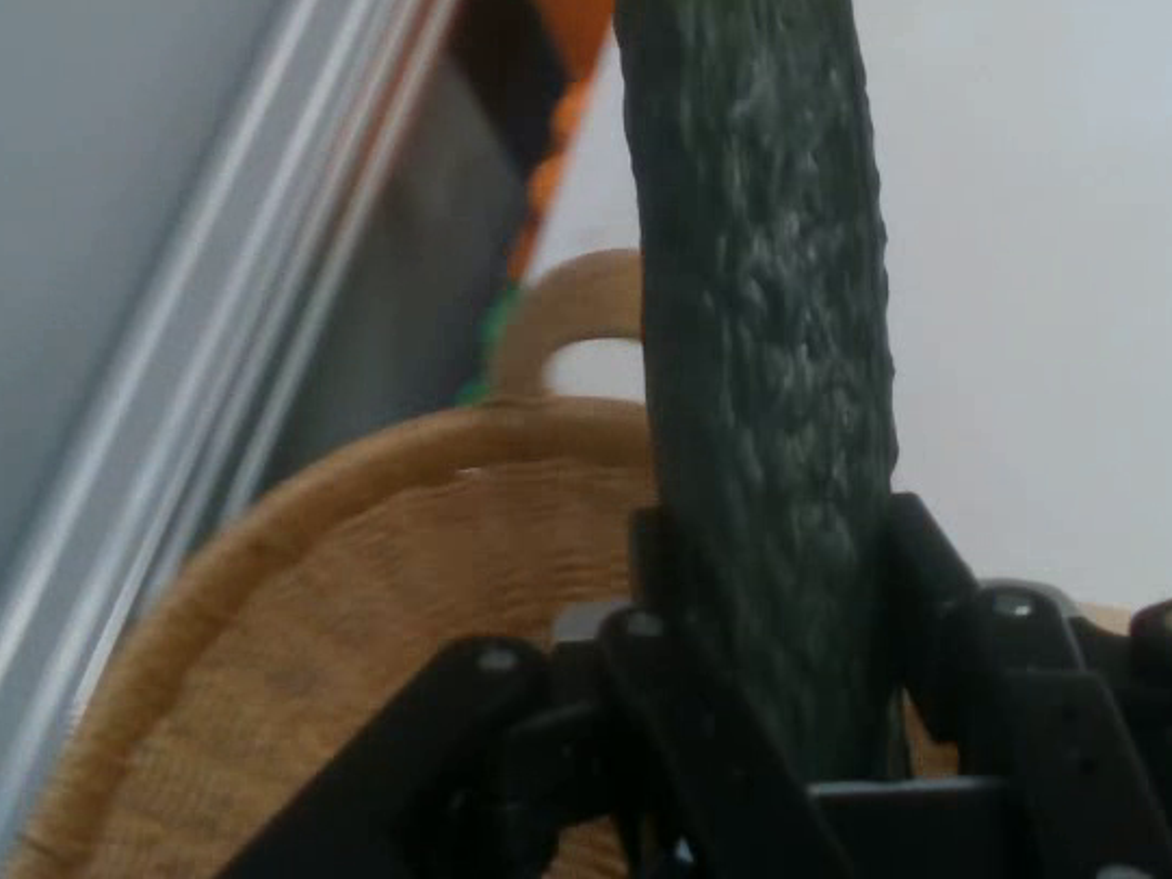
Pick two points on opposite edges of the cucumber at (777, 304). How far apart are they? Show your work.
Real size ≈ 3.2 cm
Endpoints: (645, 316), (887, 295)
Apparent size = √((887 - 645)² + (316 - 295)²) = 243 px
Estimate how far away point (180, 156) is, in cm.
61.0
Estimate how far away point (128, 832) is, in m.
0.358
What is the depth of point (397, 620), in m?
0.386
